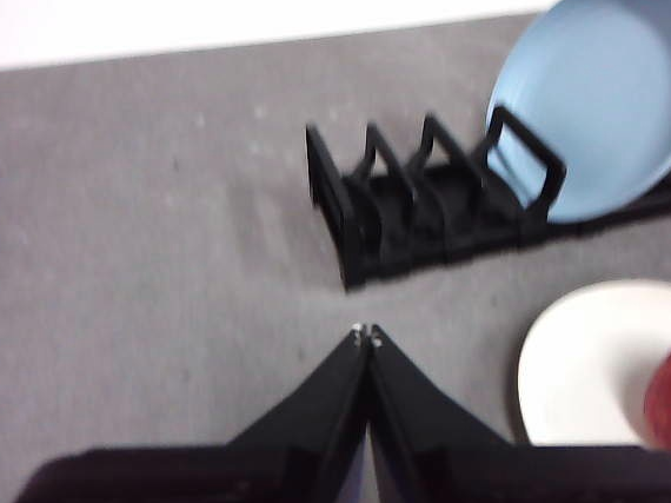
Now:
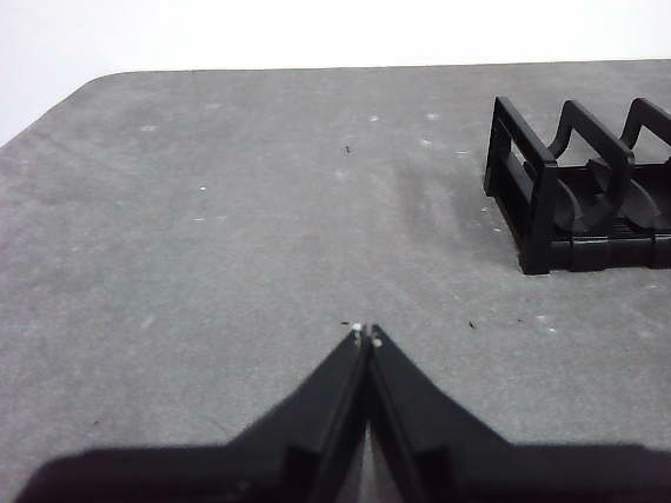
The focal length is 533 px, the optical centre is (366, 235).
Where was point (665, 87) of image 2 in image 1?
[471, 56]
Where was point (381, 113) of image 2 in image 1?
[208, 114]
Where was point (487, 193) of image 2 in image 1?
[314, 207]
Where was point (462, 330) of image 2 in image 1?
[292, 362]
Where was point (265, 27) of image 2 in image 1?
[66, 17]
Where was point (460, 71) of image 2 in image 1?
[286, 49]
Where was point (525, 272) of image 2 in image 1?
[346, 290]
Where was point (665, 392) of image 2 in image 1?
[450, 389]
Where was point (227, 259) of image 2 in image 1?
[62, 325]
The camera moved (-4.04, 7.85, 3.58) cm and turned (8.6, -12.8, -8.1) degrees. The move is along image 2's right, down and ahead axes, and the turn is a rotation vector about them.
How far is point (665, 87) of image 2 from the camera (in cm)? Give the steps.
Same point in image 1: (471, 56)
Lens distortion: small
Without the rotation = (471, 56) rotated by (-8.6, 12.8, 8.1) degrees = (616, 157)
Shift in y = 157 − 87 = 70 px
Pixels from centre = 157 − 235 = -78 px
Depth = (focal length × move down − pixels from centre × move ahead) ÷ shift = (533 × 7.85 − (-78) × 3.58) ÷ 70 = (4184.05 − (-279.24)) ÷ 70 = 4463.29 ÷ 70 = 63.8 cm
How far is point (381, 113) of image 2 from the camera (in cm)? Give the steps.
Same point in image 1: (208, 114)
Lens distortion: small
Without the rotation = (208, 114) rotated by (-8.6, 12.8, 8.1) degrees = (345, 187)
Shift in y = 187 − 113 = 74 px
Pixels from centre = 187 − 235 = -48 px
Depth = (focal length × move down − pixels from centre × move ahead) ÷ shift = (533 × 7.85 − (-48) × 3.58) ÷ 74 = (4184.05 − (-171.84)) ÷ 74 = 4355.89 ÷ 74 = 58.9 cm
